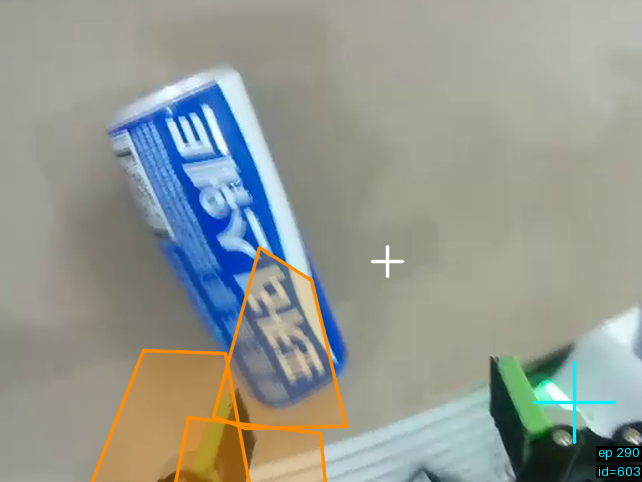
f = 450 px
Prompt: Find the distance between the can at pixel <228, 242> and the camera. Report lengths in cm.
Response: 15.1 centimetres

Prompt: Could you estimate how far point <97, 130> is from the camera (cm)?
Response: 17.4 centimetres

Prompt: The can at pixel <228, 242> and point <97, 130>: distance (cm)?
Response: 8.4 centimetres

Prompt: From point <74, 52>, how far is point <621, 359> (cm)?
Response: 60.5 centimetres

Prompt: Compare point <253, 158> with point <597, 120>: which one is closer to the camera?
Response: Point <253, 158>

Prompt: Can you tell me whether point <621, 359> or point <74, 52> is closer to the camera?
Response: Point <74, 52>

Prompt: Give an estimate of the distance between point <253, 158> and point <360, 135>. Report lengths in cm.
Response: 7.5 centimetres

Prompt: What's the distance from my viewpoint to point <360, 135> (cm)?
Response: 20.8 centimetres

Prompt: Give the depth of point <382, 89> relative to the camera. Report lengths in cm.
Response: 20.4 centimetres

